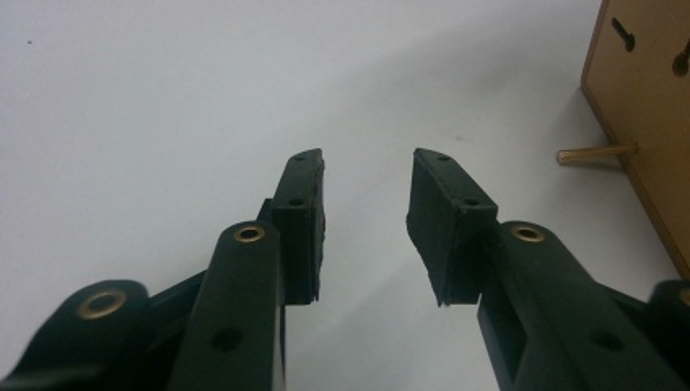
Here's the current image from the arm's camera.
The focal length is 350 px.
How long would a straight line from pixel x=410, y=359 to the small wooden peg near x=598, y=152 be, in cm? Around 17.5 cm
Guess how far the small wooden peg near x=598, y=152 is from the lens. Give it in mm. Around 213 mm
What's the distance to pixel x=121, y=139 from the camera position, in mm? Around 176 mm
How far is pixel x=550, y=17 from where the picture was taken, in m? Around 0.334 m
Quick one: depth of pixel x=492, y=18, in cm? Around 31.2 cm
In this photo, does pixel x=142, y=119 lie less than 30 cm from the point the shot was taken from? Yep
